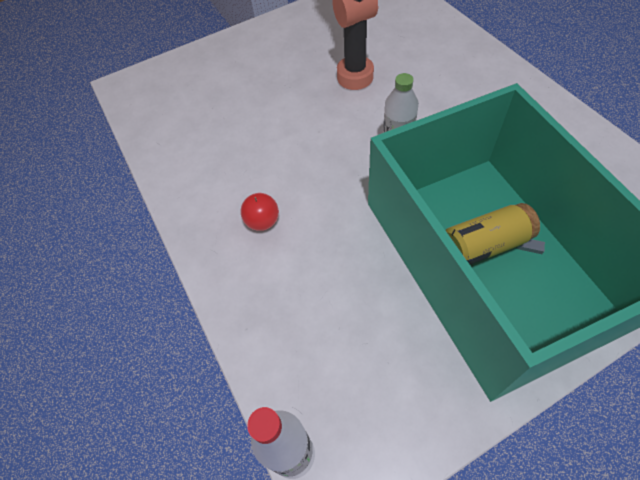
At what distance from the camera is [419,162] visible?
76.2cm

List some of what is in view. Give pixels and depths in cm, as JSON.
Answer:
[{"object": "bottle", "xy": [280, 442], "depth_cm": 44.5}, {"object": "block", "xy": [533, 246], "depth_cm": 74.1}]

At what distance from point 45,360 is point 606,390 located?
5.334 ft

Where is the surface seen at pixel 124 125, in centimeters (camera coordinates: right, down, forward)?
(-42.3, -24.7, 97.7)

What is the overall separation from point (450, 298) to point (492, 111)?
32.4 cm

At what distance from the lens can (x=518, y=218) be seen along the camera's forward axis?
697 mm

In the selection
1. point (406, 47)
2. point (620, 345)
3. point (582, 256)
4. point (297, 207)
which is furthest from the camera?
point (406, 47)

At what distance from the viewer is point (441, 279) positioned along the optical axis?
0.628m

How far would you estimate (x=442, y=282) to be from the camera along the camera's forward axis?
0.629 meters

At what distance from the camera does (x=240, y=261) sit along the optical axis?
77.9cm

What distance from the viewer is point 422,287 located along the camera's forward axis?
0.716 m

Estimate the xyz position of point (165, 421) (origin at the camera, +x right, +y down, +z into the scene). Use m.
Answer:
(-0.432, 0.508, 1.264)

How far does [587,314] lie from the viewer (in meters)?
0.685

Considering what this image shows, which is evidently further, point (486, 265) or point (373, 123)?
point (373, 123)

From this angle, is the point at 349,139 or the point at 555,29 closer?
the point at 349,139

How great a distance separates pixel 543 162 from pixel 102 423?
1.286 meters

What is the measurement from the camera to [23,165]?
71.80 inches

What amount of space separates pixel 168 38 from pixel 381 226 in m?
1.908
